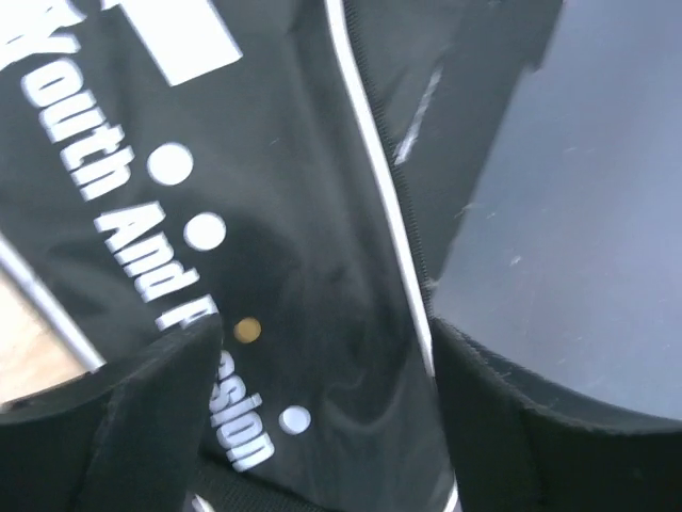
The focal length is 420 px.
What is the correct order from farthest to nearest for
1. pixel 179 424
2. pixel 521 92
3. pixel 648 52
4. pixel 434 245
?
pixel 648 52
pixel 521 92
pixel 434 245
pixel 179 424

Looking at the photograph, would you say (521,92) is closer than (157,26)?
No

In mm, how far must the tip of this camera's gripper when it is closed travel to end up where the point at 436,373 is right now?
41

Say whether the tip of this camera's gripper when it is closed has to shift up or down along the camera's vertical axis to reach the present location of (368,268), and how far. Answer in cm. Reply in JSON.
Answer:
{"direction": "up", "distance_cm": 2.0}

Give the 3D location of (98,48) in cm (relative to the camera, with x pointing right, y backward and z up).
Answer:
(-9.8, -16.1, 8.3)

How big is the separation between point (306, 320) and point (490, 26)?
7.56 inches

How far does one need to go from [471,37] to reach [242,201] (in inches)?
6.13

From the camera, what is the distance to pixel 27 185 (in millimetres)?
154

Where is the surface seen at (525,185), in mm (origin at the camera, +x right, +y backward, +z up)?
(107, -249, 45)

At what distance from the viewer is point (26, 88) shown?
5.99 inches

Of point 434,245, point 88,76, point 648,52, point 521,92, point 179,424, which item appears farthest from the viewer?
point 648,52

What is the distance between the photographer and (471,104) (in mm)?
229

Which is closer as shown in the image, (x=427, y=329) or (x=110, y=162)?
(x=110, y=162)

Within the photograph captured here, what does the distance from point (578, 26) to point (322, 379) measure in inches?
10.47

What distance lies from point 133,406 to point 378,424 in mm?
155

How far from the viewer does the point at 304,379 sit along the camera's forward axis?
0.20 metres

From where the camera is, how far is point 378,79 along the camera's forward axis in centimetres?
20.8

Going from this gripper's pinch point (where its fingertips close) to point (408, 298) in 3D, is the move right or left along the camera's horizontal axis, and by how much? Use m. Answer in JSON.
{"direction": "right", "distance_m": 0.040}

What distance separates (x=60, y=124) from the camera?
0.516 feet

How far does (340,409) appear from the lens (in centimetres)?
20.7

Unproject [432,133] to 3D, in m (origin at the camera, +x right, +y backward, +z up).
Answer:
(0.045, -0.220, 0.067)

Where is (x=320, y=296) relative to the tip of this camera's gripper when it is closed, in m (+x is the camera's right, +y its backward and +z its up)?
(-0.005, -0.052, 0.007)

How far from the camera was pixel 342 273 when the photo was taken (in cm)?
20.4

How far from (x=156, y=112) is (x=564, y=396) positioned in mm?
175

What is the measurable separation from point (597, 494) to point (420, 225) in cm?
17.1

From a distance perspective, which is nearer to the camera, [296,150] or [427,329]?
[296,150]

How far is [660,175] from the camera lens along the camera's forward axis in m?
0.30
